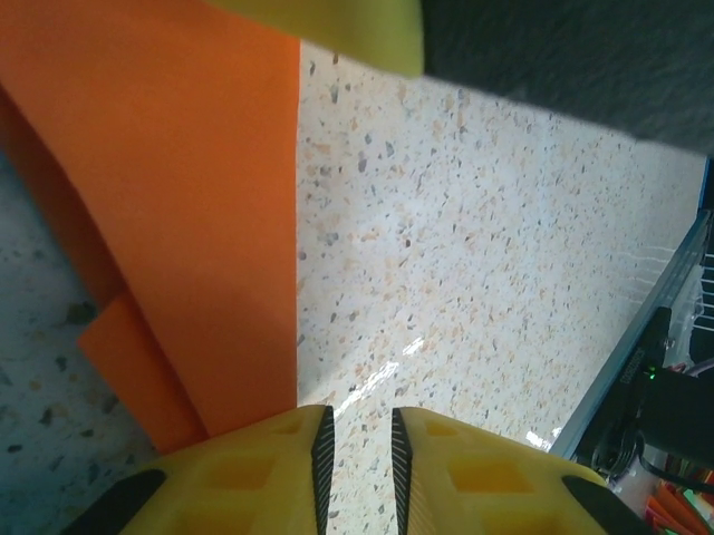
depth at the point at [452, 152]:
12.4 cm
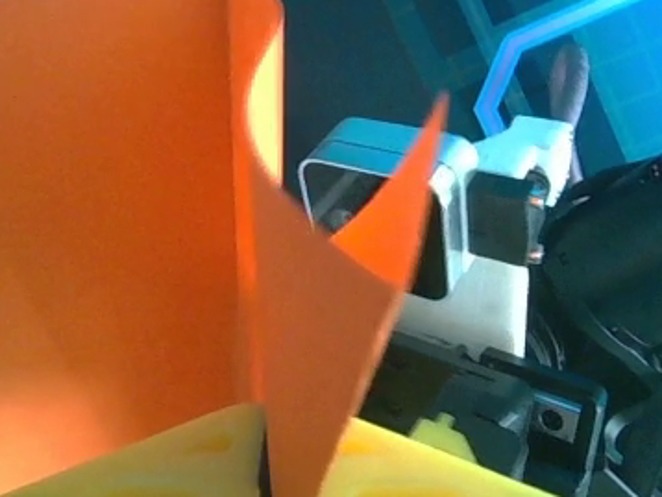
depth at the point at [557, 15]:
57.3 cm
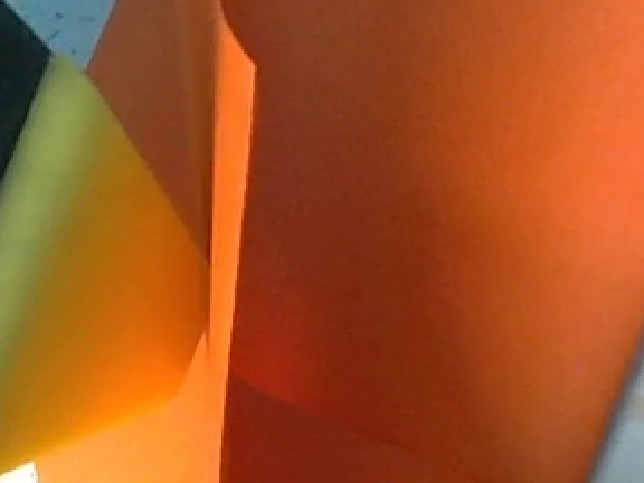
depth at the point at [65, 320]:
6.8 cm
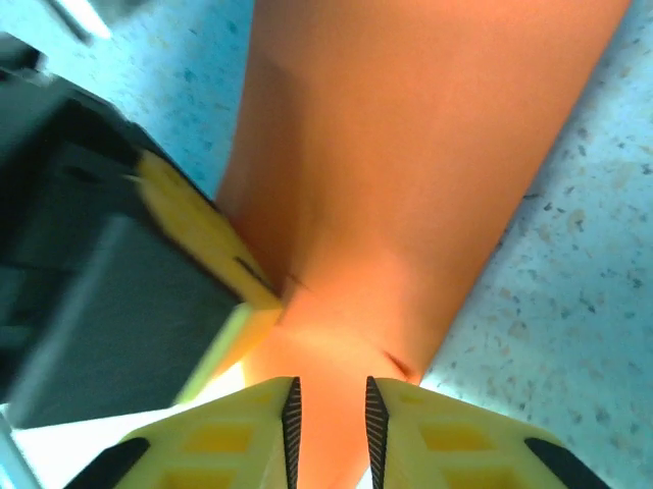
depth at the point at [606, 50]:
8.6 cm
